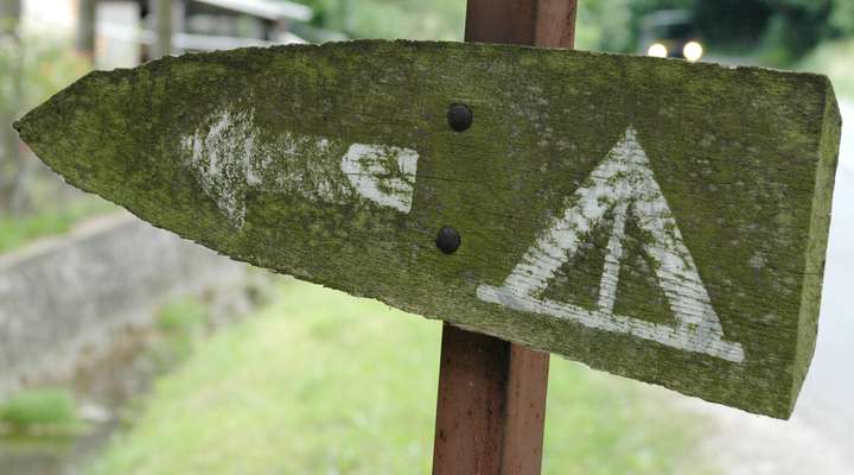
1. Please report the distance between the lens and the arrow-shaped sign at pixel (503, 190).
About 77.2 centimetres from the camera.
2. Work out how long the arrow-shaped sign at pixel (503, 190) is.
43.0 centimetres or so.
